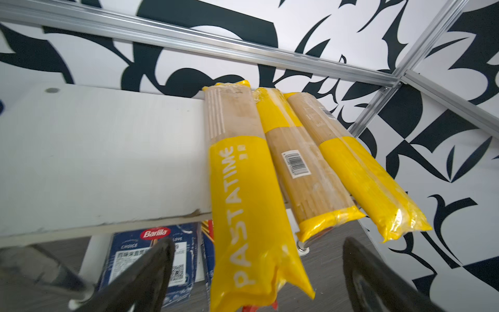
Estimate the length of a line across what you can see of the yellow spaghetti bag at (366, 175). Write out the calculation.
Actual span ~ 27.6 cm
Edge pixels: (309, 93), (406, 232)
Apparent span = sqrt((406 - 309)**2 + (232 - 93)**2) = 169 px
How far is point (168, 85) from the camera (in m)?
0.408
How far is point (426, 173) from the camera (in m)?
0.543
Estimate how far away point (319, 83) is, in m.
0.538
